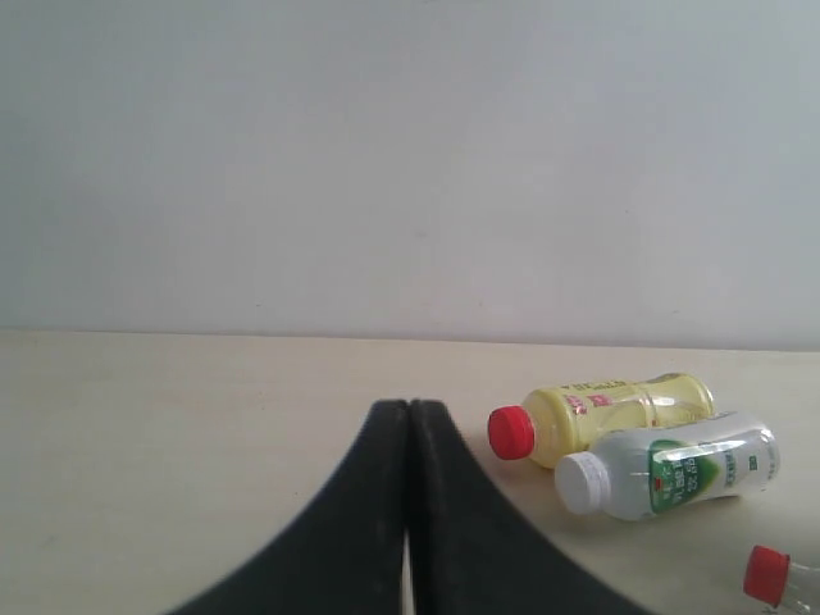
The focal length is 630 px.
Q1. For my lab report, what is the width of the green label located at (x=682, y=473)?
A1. I'd put it at 4.1 centimeters.

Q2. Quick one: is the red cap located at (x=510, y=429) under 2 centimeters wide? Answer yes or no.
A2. No

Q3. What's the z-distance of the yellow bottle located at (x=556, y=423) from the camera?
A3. Roughly 48.9 centimeters.

